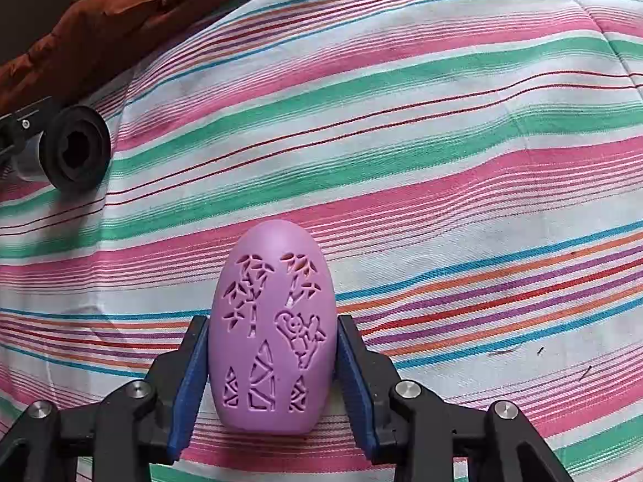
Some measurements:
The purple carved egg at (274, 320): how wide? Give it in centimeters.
4.0 centimeters

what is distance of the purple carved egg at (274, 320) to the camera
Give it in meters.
0.101 meters

